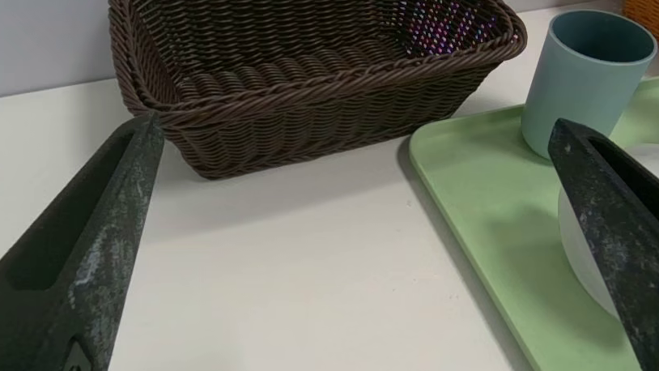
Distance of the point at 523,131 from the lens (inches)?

approx. 17 inches

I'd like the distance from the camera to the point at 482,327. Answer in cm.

approx. 33 centimetres

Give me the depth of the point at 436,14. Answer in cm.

approx. 47 centimetres

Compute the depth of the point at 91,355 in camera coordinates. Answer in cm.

approx. 8 centimetres

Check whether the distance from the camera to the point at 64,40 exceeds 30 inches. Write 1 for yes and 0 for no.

0

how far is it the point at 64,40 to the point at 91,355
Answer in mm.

approx. 458 millimetres

